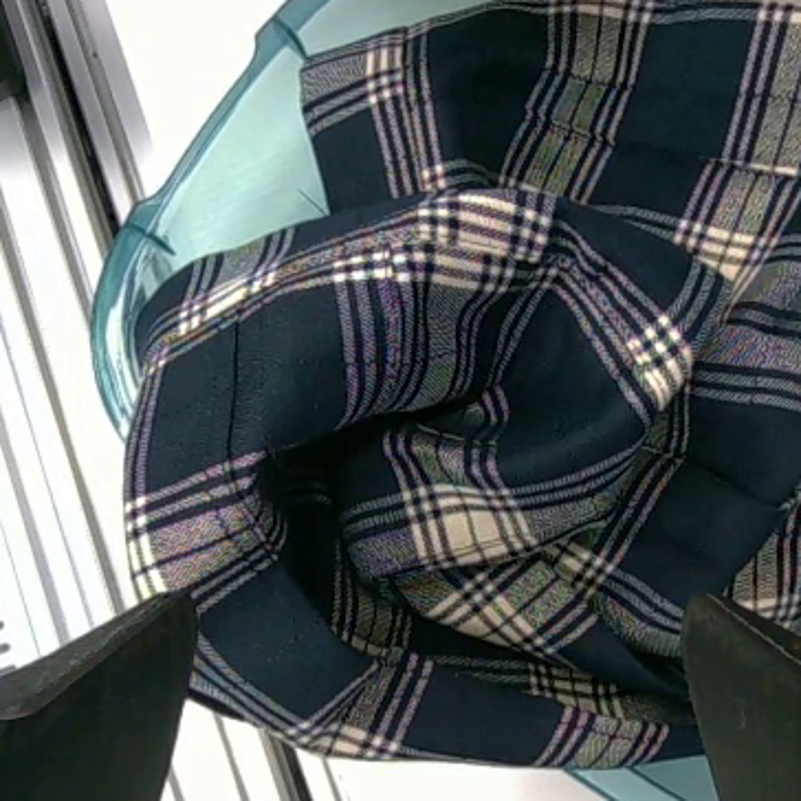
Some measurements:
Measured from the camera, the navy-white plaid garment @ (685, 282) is 243 millimeters away.
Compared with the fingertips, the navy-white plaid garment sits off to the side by 70 millimeters to the right.
